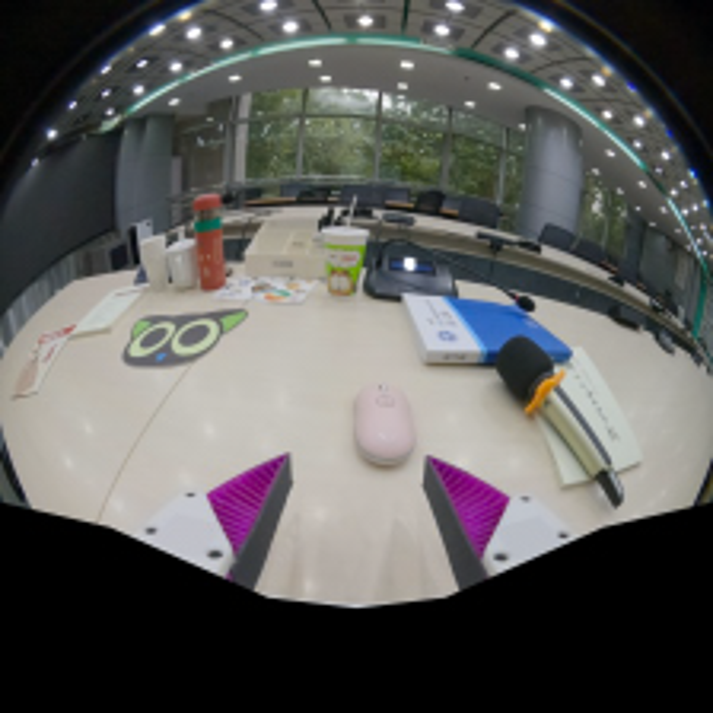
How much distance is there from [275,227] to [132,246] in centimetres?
435.0

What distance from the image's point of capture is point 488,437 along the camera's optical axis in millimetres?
280

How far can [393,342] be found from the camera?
0.429 meters

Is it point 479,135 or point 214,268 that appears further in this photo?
point 479,135

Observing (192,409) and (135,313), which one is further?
(135,313)

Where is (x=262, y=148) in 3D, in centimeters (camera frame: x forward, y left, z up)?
(382.3, 174.0, 382.5)

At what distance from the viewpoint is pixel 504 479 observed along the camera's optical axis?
0.233m

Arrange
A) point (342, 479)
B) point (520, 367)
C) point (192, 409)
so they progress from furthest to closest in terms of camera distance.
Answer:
1. point (520, 367)
2. point (192, 409)
3. point (342, 479)

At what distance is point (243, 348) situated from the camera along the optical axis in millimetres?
387

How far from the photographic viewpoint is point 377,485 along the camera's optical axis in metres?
0.231

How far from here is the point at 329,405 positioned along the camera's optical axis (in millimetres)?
310

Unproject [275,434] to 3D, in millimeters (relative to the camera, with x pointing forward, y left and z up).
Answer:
(268, 83, -80)

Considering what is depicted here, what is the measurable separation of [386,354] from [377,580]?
29.8 cm

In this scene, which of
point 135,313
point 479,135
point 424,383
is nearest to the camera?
point 424,383

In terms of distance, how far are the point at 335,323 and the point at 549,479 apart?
392 mm

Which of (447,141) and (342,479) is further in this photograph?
(447,141)

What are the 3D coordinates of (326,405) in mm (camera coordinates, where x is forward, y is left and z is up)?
(309, 35, -56)

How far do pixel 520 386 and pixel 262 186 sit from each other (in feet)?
17.541

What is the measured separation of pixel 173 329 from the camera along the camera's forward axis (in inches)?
16.44

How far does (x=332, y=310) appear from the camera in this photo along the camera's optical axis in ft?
1.654

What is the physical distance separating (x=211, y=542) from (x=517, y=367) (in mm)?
348

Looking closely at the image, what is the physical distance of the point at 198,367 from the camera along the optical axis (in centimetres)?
34.2

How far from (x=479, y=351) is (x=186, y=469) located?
15.43 inches
